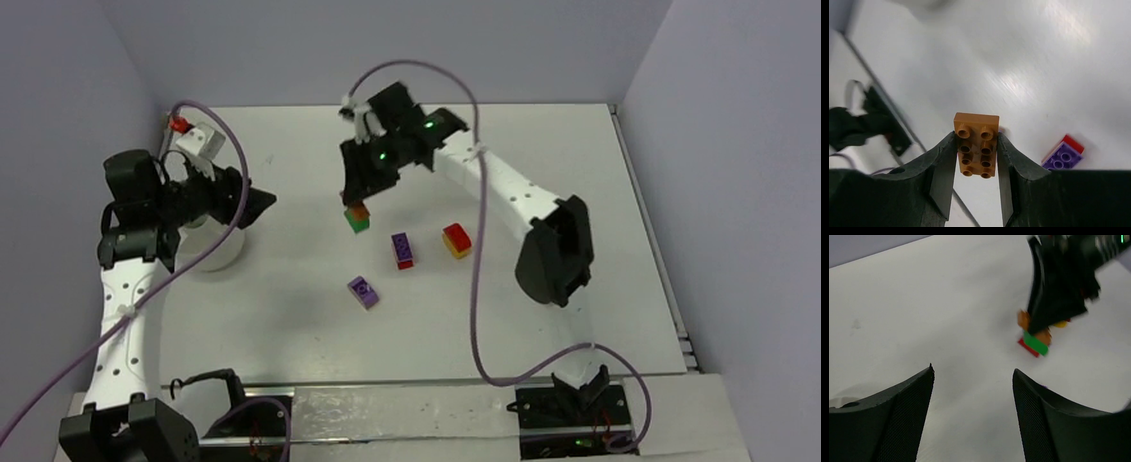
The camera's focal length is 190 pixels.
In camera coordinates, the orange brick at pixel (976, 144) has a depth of 139 mm.
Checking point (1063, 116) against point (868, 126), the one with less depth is point (1063, 116).
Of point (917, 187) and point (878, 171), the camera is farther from point (878, 171).
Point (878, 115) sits 463 mm from the camera.
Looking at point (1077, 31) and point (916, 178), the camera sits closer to point (916, 178).
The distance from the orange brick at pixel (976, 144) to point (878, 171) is 593 mm.
